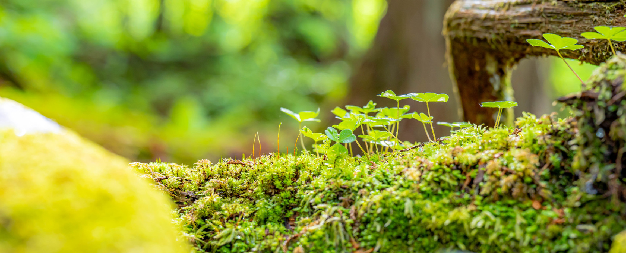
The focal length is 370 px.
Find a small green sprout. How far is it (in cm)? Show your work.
Position in the image: (558, 46)
Edges: (528, 39), (584, 82)
Span in pixels = √((584 - 528)² + (82 - 39)²) = 71 px
Physical span ≈ 2.9 cm
Distance = focal length × physical span / span in pixels = 370 × 2.9 / 71 = 15.1 cm
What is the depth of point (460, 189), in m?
0.134
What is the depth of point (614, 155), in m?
0.114
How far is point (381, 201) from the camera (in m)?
0.135
